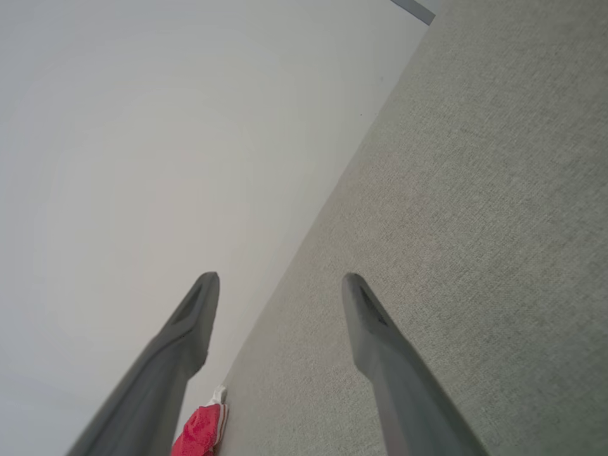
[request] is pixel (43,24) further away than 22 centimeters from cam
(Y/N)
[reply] Y
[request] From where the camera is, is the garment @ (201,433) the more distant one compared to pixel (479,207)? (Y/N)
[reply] Y
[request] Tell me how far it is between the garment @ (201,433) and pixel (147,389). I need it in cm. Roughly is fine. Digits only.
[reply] 47
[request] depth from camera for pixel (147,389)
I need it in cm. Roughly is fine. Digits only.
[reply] 7
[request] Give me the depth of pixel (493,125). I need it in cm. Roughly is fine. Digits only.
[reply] 20
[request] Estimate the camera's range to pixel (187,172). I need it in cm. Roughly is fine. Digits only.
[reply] 59
